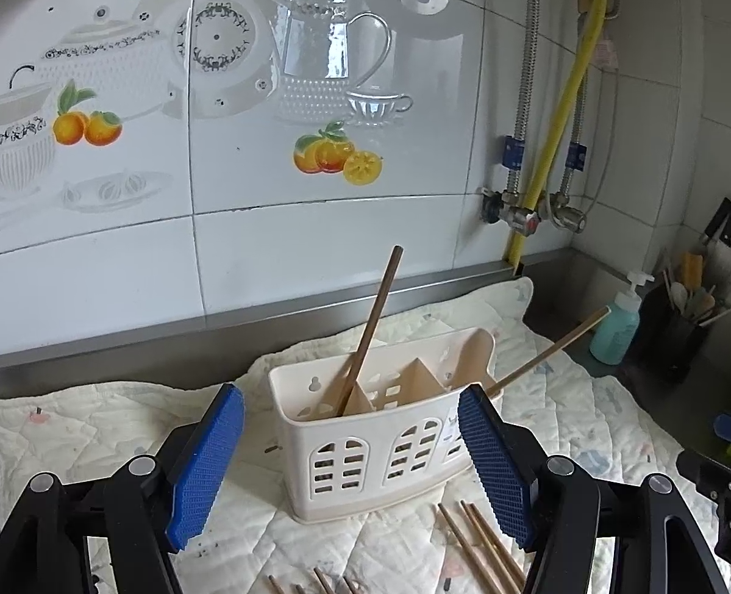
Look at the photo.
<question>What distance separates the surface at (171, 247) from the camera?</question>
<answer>about 12 inches</answer>
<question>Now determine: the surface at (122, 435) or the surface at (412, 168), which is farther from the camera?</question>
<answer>the surface at (412, 168)</answer>
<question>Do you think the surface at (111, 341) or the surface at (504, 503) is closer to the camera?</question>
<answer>the surface at (504, 503)</answer>
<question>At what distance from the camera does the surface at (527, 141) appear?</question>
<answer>about 19 inches</answer>
